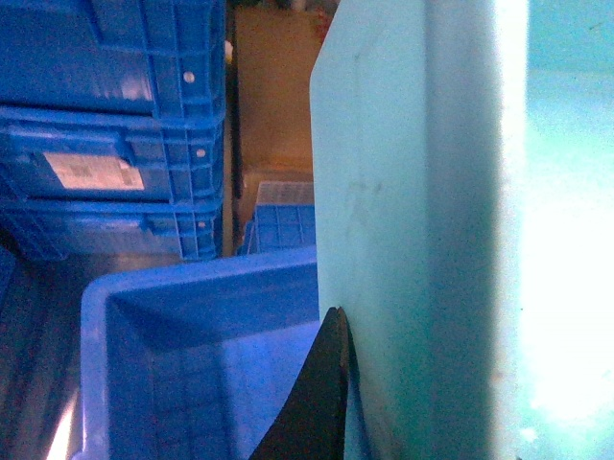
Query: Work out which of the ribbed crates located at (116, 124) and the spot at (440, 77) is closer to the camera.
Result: spot at (440, 77)
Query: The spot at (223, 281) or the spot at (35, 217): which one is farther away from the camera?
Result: spot at (35, 217)
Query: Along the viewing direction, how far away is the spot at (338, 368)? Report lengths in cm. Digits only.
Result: 7.1
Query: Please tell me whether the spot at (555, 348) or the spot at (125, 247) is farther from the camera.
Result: spot at (125, 247)
